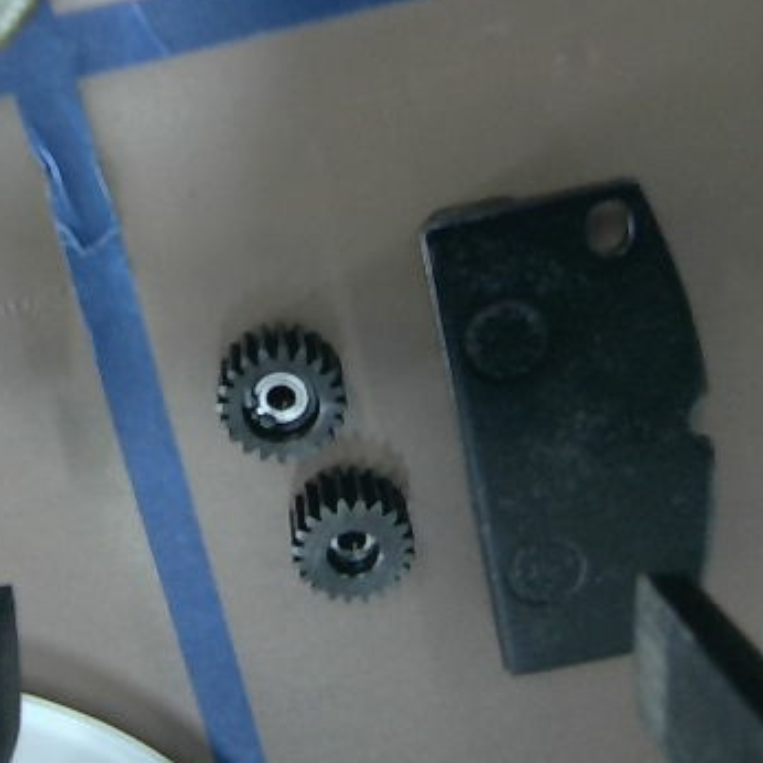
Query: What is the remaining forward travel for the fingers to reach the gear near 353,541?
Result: 2.4 centimetres
